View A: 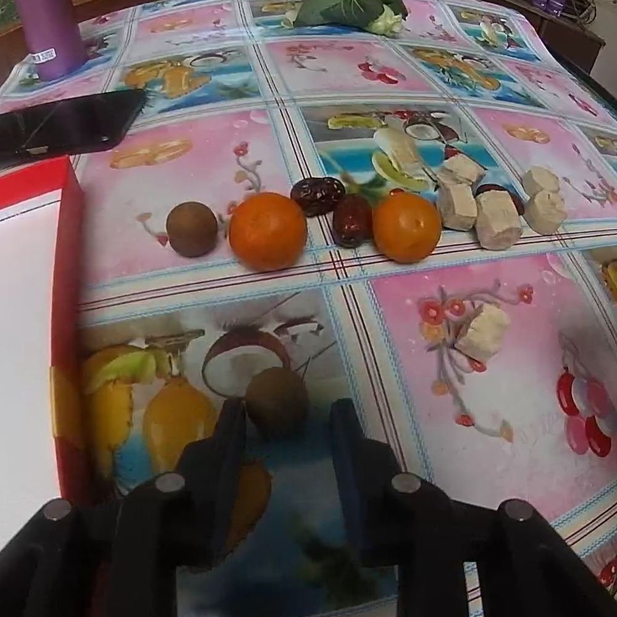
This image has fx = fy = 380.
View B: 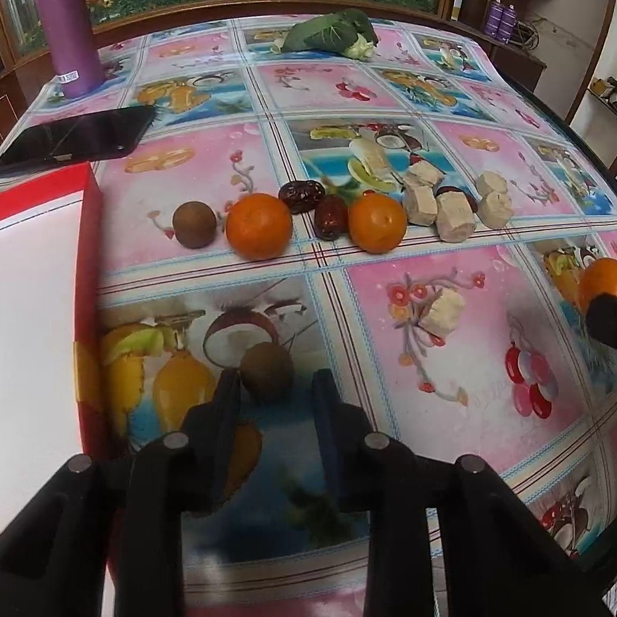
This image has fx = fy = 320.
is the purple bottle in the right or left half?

left

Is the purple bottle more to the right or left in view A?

left

